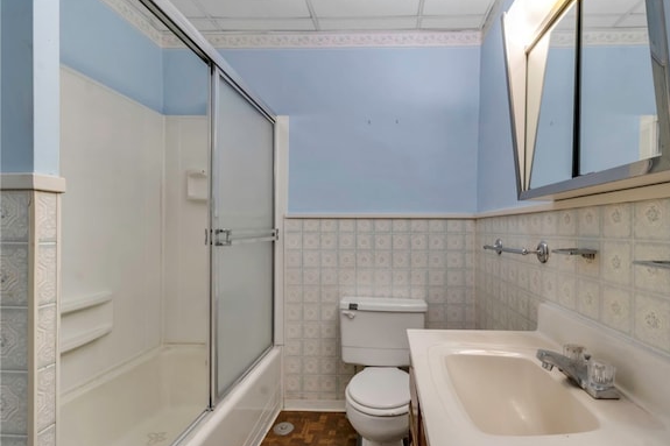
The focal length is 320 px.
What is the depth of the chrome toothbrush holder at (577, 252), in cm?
86.5
